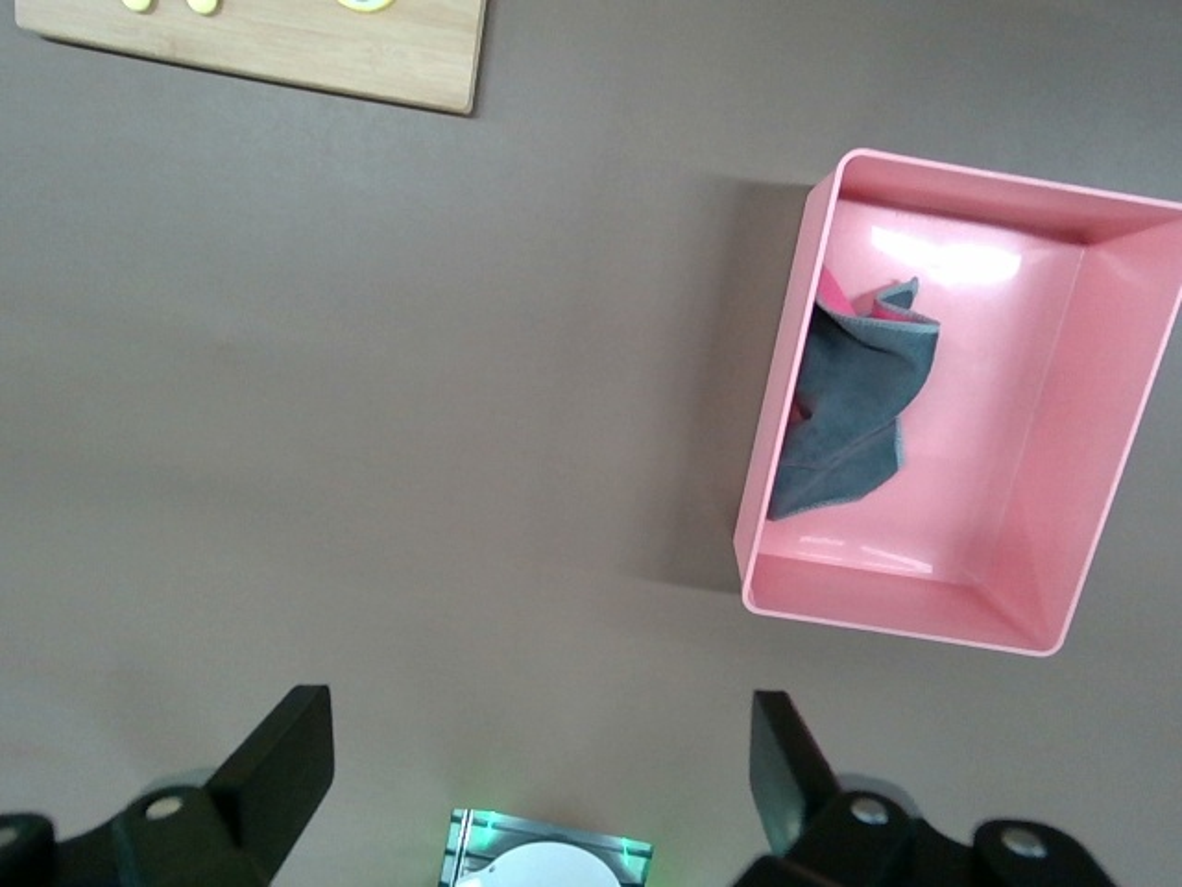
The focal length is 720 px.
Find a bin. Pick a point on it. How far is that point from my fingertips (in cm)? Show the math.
Where the fingertips would meet: pixel (548, 706), depth ≈ 16.4 cm
Bin: pixel (946, 252), depth ≈ 55.2 cm
Ahead = object depth - fingertip depth = 55.2 - 16.4 = 38.8 cm
Right of the fingertips ≈ 28.4 cm
Down from the fingertips ≈ -21.1 cm
Straight-line distance = sqrt(ahead^2 + right^2 + down^2) = sqrt(38.8^2 + 28.4^2 + (-21.1)^2) = 52.5 cm
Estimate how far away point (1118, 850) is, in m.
0.670
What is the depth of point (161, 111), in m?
0.538
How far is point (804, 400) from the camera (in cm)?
55.6
